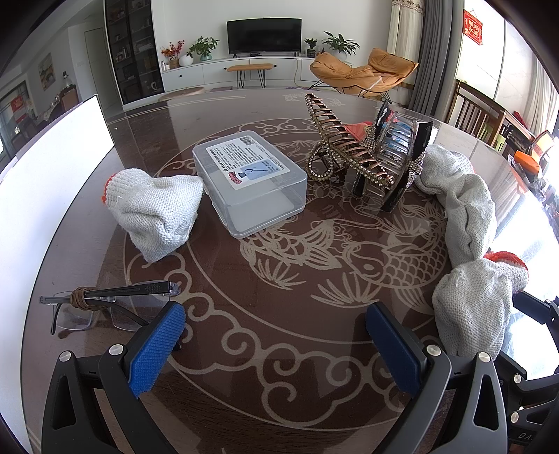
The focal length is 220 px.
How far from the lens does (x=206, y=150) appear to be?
151mm

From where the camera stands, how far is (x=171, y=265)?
12.9 centimetres

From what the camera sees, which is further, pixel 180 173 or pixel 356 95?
pixel 356 95

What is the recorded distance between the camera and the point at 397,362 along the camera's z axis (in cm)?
6.8

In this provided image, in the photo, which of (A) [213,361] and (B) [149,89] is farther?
(B) [149,89]

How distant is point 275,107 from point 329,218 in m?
0.243

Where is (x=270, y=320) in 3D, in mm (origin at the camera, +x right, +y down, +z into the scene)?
(-2, 42, 110)

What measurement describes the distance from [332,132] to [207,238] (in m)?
0.121

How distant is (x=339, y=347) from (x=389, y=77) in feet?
6.667

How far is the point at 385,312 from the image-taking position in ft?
0.298

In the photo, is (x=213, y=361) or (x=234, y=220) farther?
(x=234, y=220)

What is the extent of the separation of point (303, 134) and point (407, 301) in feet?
0.683

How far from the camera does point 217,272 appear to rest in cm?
12.6

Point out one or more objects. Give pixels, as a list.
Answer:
- clear lidded plastic box (250, 182)

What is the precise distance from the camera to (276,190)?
124 millimetres

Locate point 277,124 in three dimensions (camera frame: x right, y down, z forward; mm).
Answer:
(4, -153, 250)

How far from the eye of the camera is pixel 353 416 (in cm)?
7.7

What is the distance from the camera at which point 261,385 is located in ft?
0.292
